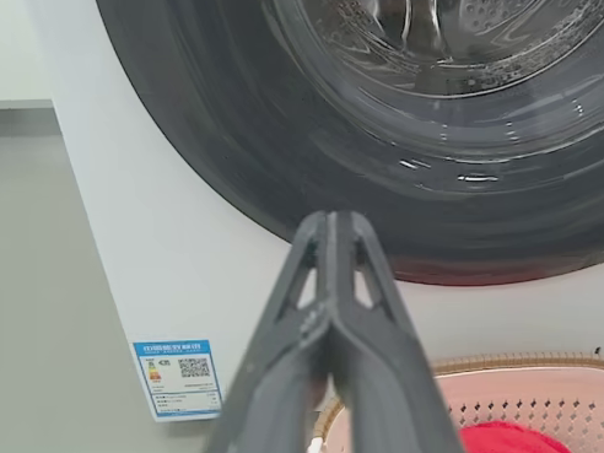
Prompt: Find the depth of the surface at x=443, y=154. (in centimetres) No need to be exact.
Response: ~44 cm

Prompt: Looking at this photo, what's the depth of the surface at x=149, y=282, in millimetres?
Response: ~518 mm

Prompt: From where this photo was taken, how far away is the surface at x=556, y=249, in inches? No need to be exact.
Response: ~18 in

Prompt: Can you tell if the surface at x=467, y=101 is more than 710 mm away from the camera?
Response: no

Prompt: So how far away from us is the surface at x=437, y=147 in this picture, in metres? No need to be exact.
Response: ~0.43 m

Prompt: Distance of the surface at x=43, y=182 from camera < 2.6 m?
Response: yes

